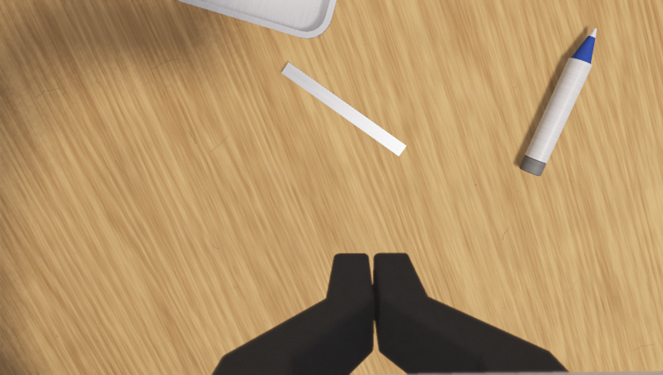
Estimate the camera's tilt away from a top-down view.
14°
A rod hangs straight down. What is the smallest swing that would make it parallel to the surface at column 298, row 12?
90°
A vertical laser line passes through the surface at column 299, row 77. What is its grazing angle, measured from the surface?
89°
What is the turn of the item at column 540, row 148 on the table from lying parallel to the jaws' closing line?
70°
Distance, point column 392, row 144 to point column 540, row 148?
117 mm
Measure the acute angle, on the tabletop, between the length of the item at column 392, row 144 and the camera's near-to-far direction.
56°
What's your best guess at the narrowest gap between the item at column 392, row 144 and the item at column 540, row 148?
94 mm
